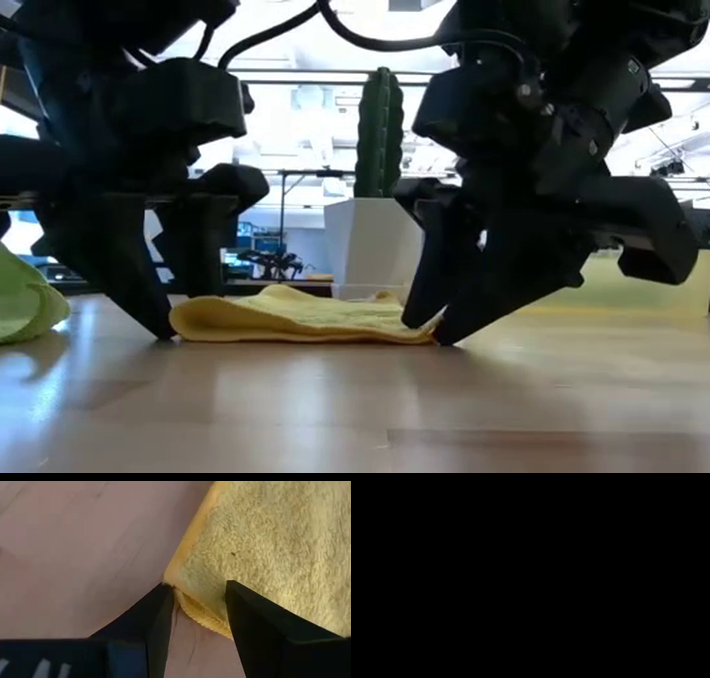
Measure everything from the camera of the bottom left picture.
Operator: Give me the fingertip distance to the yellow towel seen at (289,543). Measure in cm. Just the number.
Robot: 5.7
